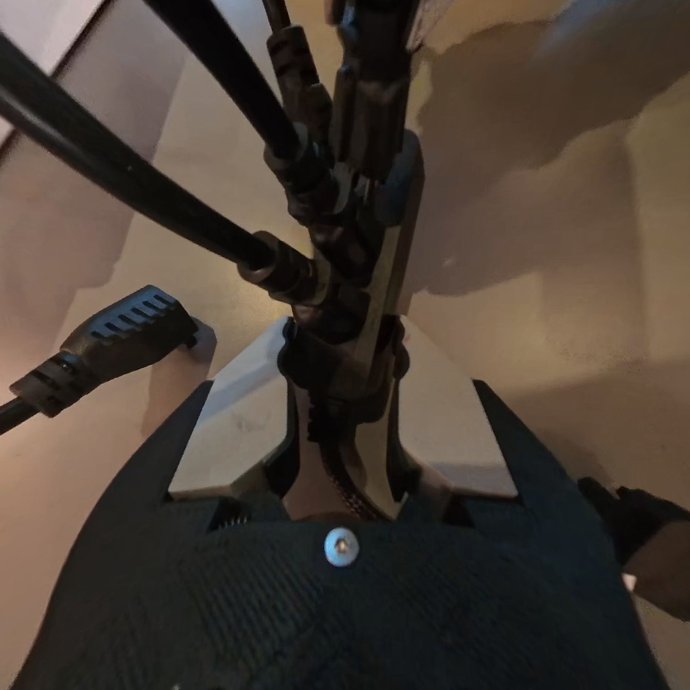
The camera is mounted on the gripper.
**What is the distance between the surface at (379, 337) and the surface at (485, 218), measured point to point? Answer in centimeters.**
about 10.0 centimetres

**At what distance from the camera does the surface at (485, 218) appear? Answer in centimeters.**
about 16.2 centimetres

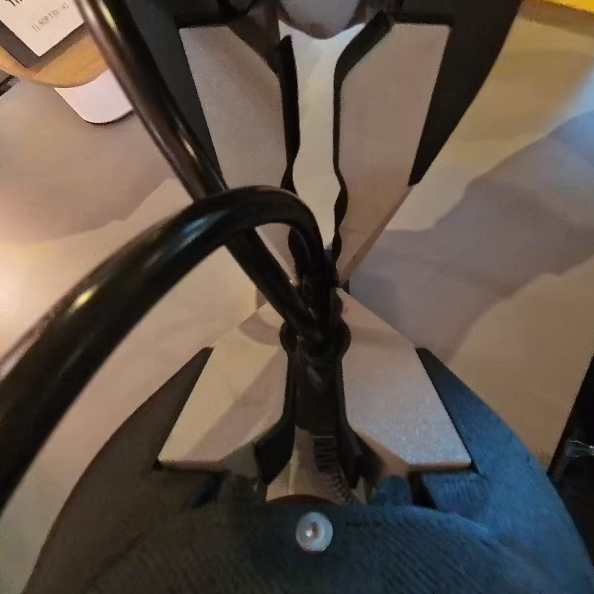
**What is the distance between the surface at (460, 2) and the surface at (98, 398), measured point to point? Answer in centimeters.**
about 29.0 centimetres

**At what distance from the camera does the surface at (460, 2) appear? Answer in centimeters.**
about 7.5 centimetres

